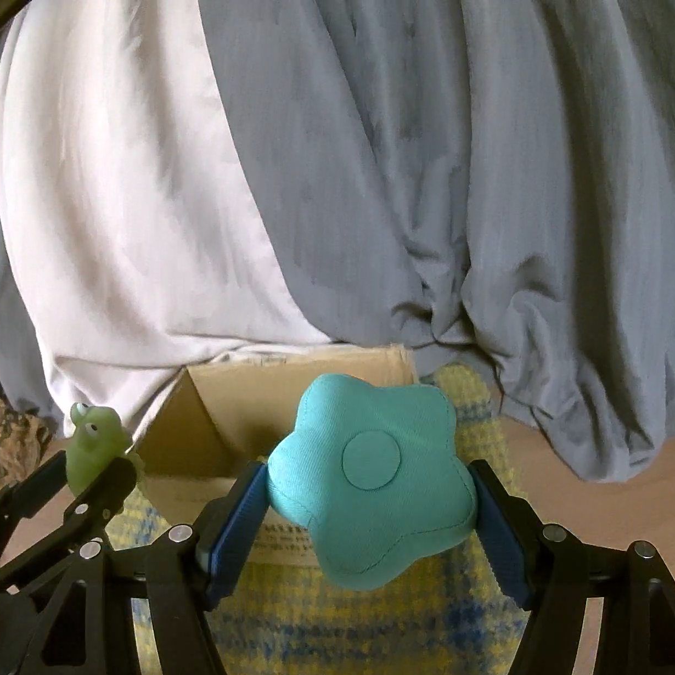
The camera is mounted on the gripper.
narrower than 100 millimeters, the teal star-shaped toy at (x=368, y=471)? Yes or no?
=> yes
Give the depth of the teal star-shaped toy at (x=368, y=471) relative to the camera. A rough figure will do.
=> The teal star-shaped toy at (x=368, y=471) sits about 98 millimeters away.
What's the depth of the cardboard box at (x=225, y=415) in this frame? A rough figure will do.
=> About 357 millimeters from the camera.
